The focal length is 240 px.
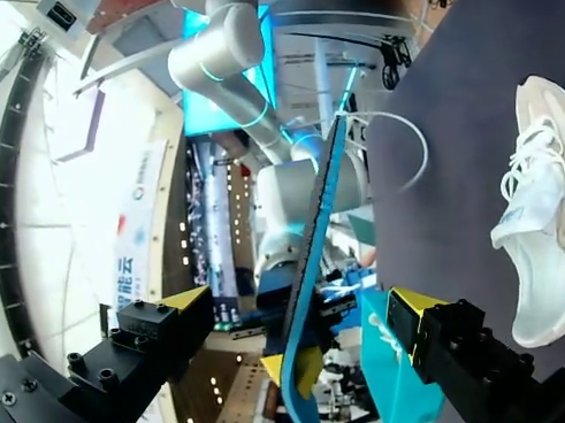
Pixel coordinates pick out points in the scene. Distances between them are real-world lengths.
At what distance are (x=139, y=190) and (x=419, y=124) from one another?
5.817 meters

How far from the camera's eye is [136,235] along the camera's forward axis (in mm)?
4933

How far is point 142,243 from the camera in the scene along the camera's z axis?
4.949m

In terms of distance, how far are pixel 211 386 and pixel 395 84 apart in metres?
8.540

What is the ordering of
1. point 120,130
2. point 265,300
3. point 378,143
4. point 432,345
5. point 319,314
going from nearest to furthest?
point 432,345, point 319,314, point 265,300, point 378,143, point 120,130

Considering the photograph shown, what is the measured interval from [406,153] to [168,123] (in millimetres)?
5822

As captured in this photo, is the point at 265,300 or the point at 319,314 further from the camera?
the point at 265,300

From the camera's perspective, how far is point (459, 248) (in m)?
0.390

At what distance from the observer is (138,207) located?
4.979 metres

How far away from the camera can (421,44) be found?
1.381 metres

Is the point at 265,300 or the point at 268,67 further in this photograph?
the point at 268,67

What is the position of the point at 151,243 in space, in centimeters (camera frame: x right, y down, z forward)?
(-301.3, 74.9, 498.5)

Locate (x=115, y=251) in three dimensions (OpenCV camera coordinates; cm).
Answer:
(-402.0, 99.5, 480.5)

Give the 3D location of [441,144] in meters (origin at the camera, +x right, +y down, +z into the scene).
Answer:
(0.338, -0.142, 0.426)

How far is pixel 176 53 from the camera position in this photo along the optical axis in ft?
1.186

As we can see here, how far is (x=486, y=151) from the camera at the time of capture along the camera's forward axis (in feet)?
0.934

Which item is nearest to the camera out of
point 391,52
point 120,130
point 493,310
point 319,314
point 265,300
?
point 319,314

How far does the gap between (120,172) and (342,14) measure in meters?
5.437

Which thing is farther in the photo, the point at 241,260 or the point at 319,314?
the point at 241,260

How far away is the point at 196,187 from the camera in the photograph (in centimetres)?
634.3

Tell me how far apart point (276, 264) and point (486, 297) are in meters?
0.368

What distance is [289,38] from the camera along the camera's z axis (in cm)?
273.5

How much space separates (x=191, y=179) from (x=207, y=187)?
505mm
